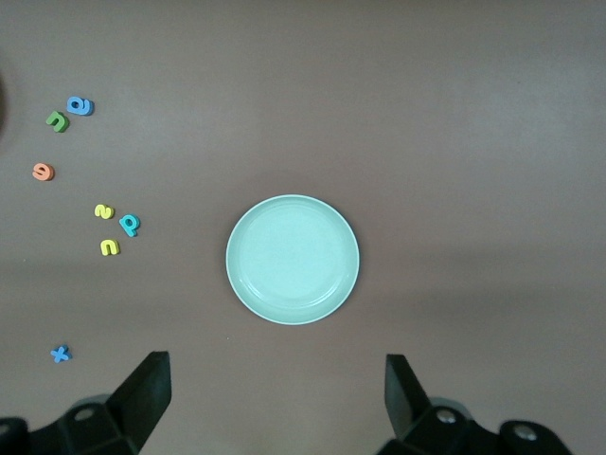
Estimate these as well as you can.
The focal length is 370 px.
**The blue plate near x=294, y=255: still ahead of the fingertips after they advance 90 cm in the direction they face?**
Nope.

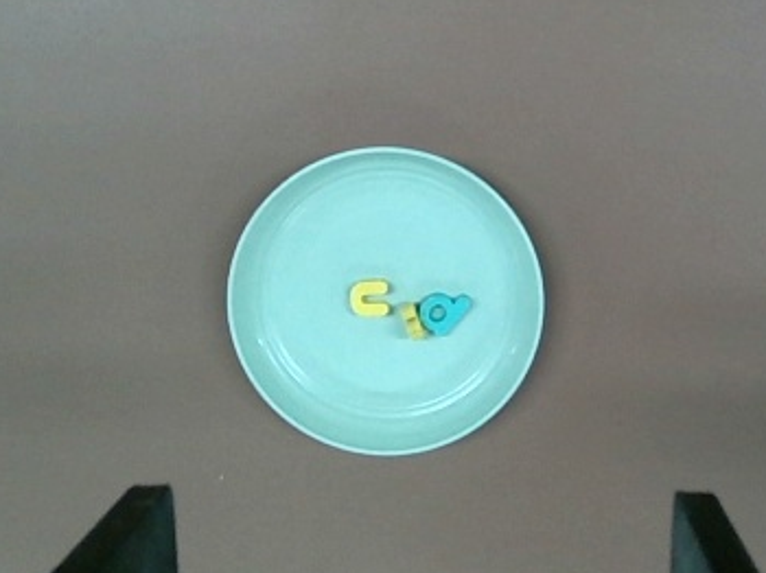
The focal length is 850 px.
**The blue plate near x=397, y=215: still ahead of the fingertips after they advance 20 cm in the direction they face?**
Yep.

